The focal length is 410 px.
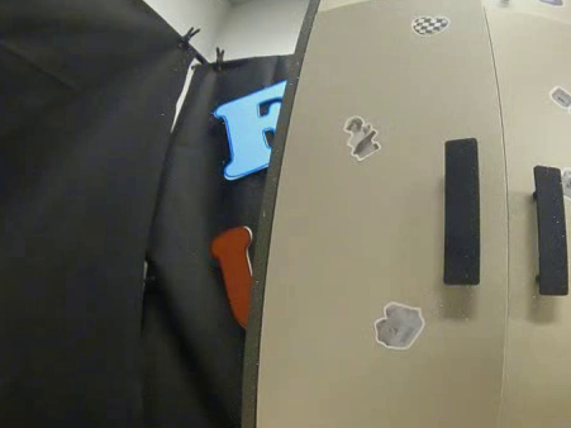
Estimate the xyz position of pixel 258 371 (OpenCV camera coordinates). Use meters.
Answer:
(-0.031, 0.174, 0.373)

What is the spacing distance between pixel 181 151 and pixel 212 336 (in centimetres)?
59.4

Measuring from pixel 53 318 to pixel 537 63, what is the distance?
97.7cm

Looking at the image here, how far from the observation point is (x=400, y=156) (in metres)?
0.371

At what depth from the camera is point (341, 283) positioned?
359mm

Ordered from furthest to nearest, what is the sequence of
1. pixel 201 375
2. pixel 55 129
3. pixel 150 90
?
pixel 150 90, pixel 201 375, pixel 55 129

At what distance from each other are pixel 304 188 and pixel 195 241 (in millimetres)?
678

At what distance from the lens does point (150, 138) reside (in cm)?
108.5

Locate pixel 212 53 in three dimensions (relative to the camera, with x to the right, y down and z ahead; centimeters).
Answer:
(-29.6, -68.0, 139.6)

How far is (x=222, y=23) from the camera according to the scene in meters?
2.144

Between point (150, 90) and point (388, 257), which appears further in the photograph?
point (150, 90)

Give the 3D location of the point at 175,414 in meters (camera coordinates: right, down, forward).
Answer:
(-0.305, 0.552, 0.883)

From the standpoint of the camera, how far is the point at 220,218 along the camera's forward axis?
1068 mm

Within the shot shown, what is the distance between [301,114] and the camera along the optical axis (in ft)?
1.503

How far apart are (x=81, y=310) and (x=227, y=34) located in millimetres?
1881

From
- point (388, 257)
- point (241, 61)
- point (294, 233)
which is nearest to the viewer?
point (388, 257)

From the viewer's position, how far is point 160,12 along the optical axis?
5.380ft

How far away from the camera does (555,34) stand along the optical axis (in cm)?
41.6

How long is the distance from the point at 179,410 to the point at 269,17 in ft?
7.004

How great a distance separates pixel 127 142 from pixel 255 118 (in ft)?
1.197

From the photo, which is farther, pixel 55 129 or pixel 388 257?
pixel 55 129

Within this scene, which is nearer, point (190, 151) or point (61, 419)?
point (61, 419)

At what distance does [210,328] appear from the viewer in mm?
950
